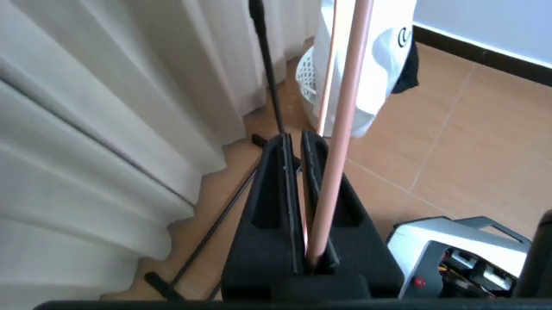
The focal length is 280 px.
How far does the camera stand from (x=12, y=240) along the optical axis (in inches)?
25.57

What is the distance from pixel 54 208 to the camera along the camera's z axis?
67.6 centimetres

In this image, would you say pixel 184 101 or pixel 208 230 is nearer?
pixel 184 101

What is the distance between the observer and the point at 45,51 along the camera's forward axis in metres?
0.536

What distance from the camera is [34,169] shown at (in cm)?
63.2

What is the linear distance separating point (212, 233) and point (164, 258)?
0.739 ft

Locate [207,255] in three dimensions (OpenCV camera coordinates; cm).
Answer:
(-27.6, 42.2, 117.9)

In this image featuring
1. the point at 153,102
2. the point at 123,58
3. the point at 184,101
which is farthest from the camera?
the point at 184,101

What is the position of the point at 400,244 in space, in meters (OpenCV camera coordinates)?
(0.393, 0.278, 0.861)

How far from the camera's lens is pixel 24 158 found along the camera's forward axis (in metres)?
0.607

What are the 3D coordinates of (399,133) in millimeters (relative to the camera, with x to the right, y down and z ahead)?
(594, -104, 1315)

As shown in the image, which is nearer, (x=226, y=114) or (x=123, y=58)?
(x=123, y=58)

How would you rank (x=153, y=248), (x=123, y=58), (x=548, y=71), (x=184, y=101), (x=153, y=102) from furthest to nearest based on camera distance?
1. (x=548, y=71)
2. (x=153, y=248)
3. (x=184, y=101)
4. (x=153, y=102)
5. (x=123, y=58)

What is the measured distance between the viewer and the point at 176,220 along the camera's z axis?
4.073ft

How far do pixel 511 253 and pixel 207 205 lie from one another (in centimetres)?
110.1

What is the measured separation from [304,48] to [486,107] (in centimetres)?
94.4

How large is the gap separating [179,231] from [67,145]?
71.0 cm

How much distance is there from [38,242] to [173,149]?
0.474 meters

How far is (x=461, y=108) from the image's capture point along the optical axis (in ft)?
4.372

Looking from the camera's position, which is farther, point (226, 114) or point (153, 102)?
point (226, 114)

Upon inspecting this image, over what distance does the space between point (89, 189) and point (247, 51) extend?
0.711 metres

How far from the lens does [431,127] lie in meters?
1.309

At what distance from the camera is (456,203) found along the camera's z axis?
1.143m
